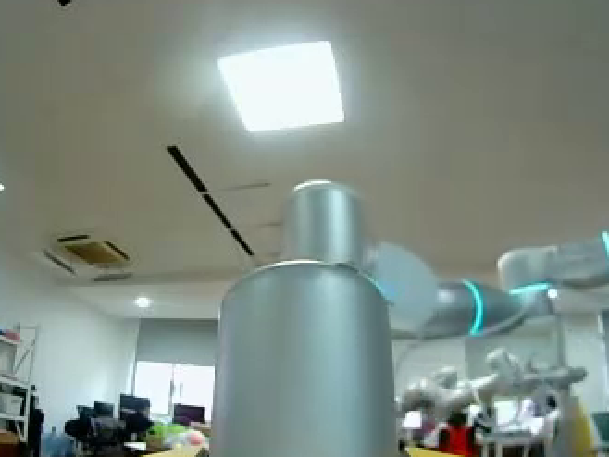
Query: Which one is closer to the lens, pixel (x=71, y=147) or pixel (x=443, y=230), in this image?
Result: Pixel (x=71, y=147)
Query: Is it the case that pixel (x=458, y=36) is closer to the camera than pixel (x=269, y=219)? Yes or no?
Result: Yes
Query: Along the viewing direction, how far away is pixel (x=208, y=221)? Answer in m.
Result: 3.43 m
